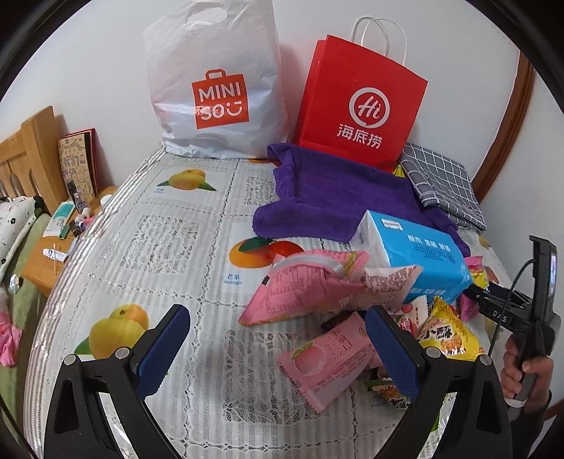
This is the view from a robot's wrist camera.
Could you tell me how far apart the purple towel seen at (335,198) and the pink peach packet seen at (331,360) really are, in cm? Round it.
26 cm
nearer the camera? the fruit-print tablecloth seen at (169,247) or the purple towel seen at (335,198)
The fruit-print tablecloth
How far from the camera would you say the pink peach packet seen at (331,360) is, in cm? Round it.
13 cm
Can you estimate how far the yellow packet seen at (444,335) is from the white Miniso bag seen at (215,88), in cm? Round it.
41 cm
